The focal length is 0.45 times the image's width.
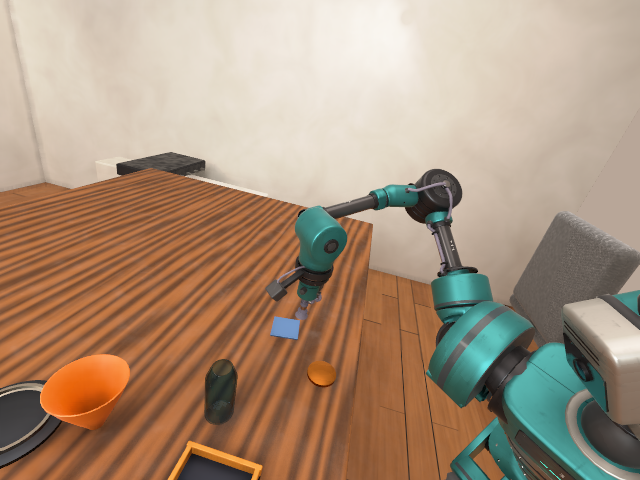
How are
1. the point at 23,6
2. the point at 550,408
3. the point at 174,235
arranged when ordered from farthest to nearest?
the point at 23,6 → the point at 174,235 → the point at 550,408

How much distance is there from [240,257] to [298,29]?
1.846 meters

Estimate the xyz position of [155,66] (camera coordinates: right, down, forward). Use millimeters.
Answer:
(-1297, -1367, 2387)

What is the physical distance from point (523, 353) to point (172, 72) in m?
2.838

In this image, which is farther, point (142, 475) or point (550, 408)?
point (142, 475)

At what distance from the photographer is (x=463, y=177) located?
2270mm

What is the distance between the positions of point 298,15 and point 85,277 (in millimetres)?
2111

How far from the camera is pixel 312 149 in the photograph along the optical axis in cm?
240.6

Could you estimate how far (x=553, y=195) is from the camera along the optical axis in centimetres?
220.0

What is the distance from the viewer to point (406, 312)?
88.38 inches

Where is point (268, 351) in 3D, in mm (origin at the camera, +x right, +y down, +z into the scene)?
(-121, 262, 713)

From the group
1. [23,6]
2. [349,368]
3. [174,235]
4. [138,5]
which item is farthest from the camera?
[23,6]

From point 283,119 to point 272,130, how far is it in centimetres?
12.6

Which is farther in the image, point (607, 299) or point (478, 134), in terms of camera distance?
point (478, 134)

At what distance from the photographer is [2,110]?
2.556 meters

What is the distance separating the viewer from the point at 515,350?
470mm

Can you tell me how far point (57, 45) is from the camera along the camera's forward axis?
97.36 inches

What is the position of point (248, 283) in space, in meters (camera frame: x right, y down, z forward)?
(-0.220, 0.134, 0.933)

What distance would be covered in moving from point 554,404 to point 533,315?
1.276m

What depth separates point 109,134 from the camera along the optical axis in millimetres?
2701

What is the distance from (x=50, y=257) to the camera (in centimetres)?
86.5

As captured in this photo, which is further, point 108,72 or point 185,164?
point 108,72

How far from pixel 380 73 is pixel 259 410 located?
2.196 metres
